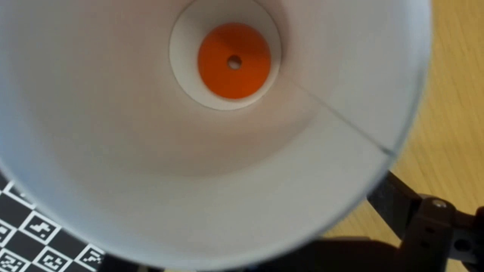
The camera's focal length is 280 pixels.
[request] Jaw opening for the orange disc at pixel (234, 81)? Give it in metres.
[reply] Somewhere near 0.038 m.
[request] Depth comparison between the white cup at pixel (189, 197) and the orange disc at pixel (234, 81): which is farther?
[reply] The orange disc is further.
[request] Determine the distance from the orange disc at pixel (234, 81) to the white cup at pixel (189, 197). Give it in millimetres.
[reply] Straight line: 81 mm.
